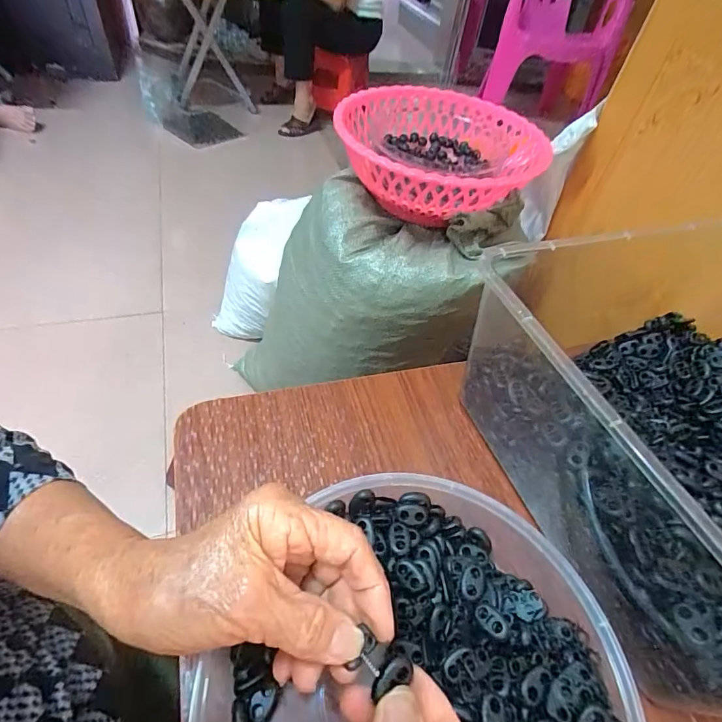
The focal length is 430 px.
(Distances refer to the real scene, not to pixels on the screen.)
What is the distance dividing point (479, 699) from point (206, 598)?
0.153 m

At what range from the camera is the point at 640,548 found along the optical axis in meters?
0.238

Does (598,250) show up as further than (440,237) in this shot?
No

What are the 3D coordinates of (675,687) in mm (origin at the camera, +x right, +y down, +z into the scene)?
(175, 181, 238)

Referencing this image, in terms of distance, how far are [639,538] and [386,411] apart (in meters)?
0.197

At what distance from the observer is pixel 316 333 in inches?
26.89

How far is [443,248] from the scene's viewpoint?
610mm

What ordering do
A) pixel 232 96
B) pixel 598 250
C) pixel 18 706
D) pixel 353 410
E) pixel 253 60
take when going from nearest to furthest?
pixel 18 706 → pixel 353 410 → pixel 598 250 → pixel 232 96 → pixel 253 60

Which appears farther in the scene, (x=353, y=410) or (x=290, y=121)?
(x=290, y=121)

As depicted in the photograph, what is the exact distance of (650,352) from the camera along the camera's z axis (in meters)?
0.422

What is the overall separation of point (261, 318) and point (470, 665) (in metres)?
0.890

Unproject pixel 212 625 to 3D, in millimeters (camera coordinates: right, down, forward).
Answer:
(-58, 103, 167)

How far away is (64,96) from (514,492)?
2330 mm

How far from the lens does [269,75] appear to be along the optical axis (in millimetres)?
2121

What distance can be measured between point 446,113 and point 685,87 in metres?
0.335

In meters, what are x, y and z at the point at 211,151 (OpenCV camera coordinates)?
(-0.616, -0.863, 1.764)

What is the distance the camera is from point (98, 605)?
183 millimetres

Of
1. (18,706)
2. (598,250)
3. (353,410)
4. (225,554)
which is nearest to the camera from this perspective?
(225,554)

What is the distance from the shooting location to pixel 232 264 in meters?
0.966

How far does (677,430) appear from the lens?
1.185 ft

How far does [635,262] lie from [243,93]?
6.321 ft

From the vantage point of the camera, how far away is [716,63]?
17.60 inches

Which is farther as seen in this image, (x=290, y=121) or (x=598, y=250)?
(x=290, y=121)
